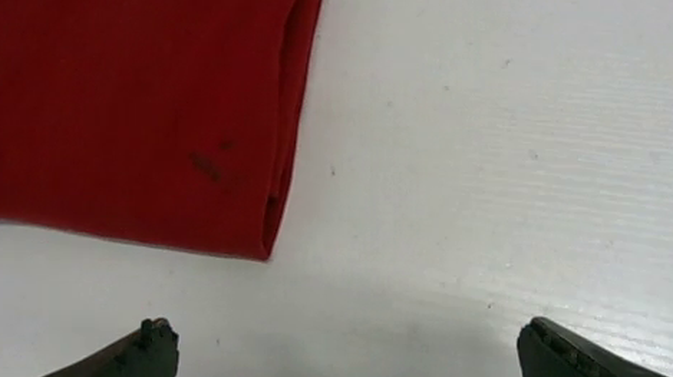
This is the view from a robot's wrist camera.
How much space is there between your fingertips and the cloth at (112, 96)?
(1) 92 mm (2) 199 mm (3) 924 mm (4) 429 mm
2
